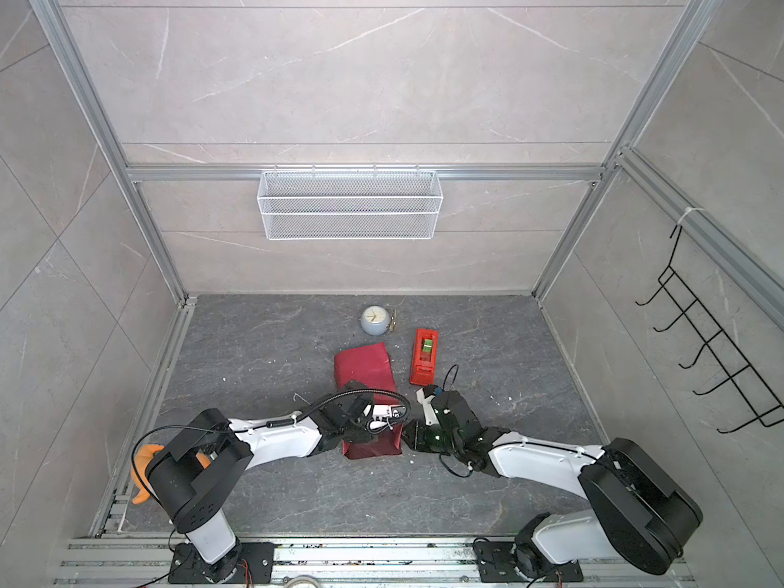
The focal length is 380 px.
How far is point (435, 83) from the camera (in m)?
0.793
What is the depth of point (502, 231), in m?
1.082
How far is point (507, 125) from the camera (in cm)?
86.2
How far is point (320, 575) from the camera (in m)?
0.745
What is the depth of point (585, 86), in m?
0.803
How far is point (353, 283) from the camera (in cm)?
124.0
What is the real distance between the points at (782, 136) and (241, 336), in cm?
117.2
